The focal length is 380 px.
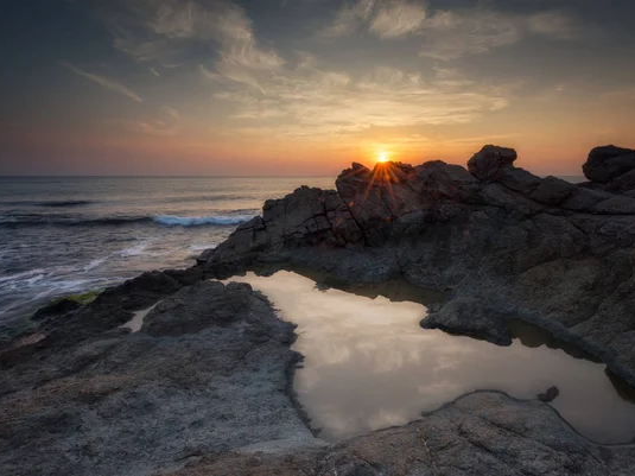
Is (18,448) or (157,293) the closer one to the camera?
(18,448)

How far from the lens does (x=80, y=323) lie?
48.6ft

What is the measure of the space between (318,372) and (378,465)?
4.46 metres

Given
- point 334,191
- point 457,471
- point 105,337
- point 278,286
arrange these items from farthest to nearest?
point 334,191
point 278,286
point 105,337
point 457,471

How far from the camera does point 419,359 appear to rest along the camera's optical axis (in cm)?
1191

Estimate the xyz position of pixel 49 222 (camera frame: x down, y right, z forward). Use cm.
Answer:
(-218, -3785, 5513)

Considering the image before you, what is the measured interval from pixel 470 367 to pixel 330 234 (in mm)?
13783

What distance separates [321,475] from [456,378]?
5.57 m

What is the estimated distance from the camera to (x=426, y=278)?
19.4 meters

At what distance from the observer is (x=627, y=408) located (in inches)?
373

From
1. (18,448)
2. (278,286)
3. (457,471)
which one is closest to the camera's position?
(457,471)

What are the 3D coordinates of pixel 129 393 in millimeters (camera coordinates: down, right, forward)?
(3975, -4779, 9886)

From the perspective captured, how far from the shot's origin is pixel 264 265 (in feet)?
76.4

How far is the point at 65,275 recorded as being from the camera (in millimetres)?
27167

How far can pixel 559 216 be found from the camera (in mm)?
17602

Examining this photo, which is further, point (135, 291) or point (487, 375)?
point (135, 291)

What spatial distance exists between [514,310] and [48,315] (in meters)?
21.0

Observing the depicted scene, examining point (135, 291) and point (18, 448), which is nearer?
point (18, 448)

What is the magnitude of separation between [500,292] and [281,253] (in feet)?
42.5

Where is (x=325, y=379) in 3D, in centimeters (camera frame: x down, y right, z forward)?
(411, 25, 1104)

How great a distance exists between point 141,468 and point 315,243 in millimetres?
17335

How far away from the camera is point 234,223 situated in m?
59.0

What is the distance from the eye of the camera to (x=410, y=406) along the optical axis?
9.61 metres
